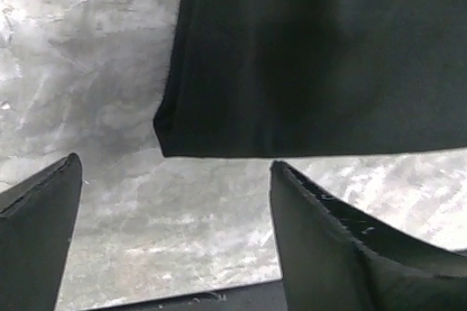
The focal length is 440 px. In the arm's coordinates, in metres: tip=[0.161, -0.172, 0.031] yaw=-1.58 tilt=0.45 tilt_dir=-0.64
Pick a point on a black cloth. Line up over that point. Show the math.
Black cloth: pixel (364, 15)
Going straight down, the gripper lands at: (158, 129)
Offset right in the picture: about 0.075 m
Offset up in the picture: about 0.044 m
Picture right, in the arm's axes = (cos(yaw), sin(yaw)) = (cos(-1.58), sin(-1.58)) = (-0.009, -1.000)
Picture up, in the arm's axes = (-sin(yaw), cos(yaw)) = (1.000, -0.009)
Move = offset right * picture right + offset up * picture up = 0.075 * (-0.009, -1.000) + 0.044 * (1.000, -0.009) = (0.043, -0.075) m
Goal = tip + move = (0.161, -0.172) + (0.043, -0.075) = (0.204, -0.247) m
Distance to move = sqrt(0.043^2 + (-0.075)^2) = 0.086 m
Lined up to begin with (within 0.02 m)? 0.086 >= 0.02, so no
